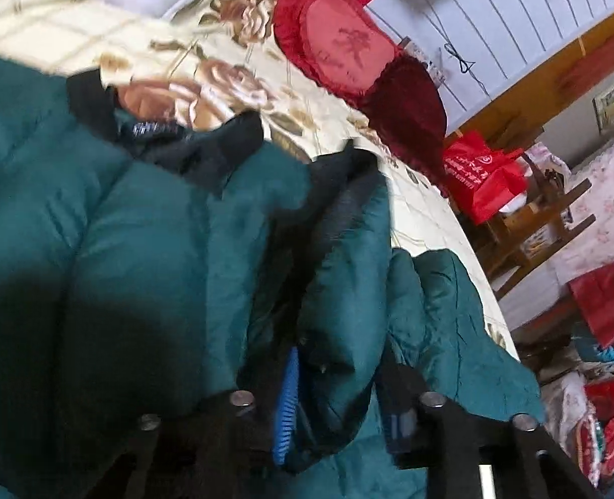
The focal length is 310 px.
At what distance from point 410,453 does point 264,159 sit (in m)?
0.229

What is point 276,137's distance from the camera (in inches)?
13.98

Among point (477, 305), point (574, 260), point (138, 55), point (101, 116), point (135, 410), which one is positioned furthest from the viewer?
point (574, 260)

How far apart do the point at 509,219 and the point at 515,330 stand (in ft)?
2.791

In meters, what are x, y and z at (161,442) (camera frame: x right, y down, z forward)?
(-0.036, 0.045, 0.058)

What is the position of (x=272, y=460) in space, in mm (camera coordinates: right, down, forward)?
(-9, 48, 59)

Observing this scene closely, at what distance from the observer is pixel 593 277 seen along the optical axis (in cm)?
111.5

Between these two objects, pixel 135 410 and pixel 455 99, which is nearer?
pixel 135 410

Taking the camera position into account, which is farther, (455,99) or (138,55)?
(455,99)

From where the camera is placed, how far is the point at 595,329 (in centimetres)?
98.9

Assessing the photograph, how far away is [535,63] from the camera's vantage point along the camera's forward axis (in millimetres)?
852

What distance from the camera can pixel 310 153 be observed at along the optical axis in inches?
15.33

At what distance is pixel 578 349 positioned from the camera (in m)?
1.114

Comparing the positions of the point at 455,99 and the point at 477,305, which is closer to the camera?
the point at 477,305

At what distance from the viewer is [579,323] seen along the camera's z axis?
113.6 cm

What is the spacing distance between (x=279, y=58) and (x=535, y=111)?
116.2 centimetres

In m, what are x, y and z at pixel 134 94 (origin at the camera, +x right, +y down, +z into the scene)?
(-0.166, -0.147, 0.235)

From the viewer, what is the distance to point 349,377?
94mm

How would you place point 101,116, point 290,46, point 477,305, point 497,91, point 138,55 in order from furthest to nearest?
point 497,91
point 290,46
point 477,305
point 138,55
point 101,116

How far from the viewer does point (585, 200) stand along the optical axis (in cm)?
105.0

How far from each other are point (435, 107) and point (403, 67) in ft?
0.745

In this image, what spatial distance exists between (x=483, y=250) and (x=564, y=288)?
0.766m

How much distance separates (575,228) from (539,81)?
2.270 ft
